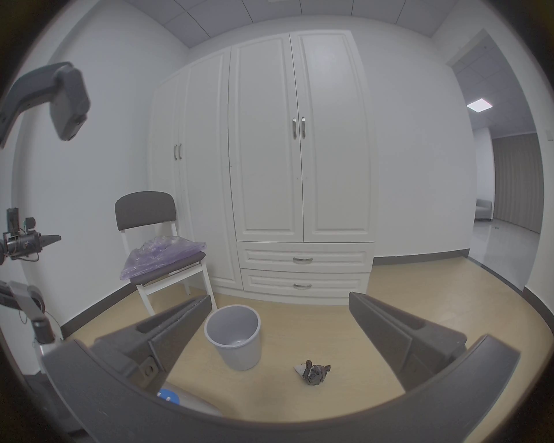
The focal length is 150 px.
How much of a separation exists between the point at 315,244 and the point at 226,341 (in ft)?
2.228

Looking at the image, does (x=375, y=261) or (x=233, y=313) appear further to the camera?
(x=375, y=261)

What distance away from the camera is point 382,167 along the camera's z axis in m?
1.081

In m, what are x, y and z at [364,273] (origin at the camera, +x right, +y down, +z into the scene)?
(0.508, 0.295, 0.760)

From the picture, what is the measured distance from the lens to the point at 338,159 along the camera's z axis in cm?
67.5

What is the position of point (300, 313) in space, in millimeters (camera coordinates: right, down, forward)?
(148, 564, 834)

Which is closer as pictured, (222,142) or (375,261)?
(222,142)

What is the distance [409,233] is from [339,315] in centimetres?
105.9

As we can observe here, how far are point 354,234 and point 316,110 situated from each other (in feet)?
2.207

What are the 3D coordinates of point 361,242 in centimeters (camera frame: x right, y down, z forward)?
(45.5, 10.9, 73.3)

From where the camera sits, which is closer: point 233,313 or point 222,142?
point 233,313

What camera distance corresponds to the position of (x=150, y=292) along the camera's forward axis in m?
0.490

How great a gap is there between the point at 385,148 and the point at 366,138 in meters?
0.686

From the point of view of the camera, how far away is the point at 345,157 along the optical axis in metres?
0.664

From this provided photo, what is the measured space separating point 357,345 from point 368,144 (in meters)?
1.001

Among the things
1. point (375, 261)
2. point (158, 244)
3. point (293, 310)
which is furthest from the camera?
point (375, 261)

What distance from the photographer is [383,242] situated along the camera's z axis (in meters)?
1.218

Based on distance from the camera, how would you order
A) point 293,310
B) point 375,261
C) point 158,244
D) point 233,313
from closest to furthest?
1. point 233,313
2. point 158,244
3. point 293,310
4. point 375,261

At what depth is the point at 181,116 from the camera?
0.785 metres

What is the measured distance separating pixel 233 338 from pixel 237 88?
4.485 feet

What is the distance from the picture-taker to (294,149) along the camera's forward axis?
2.319 ft

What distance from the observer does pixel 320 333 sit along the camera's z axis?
66.6 cm

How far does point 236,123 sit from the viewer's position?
73.1cm
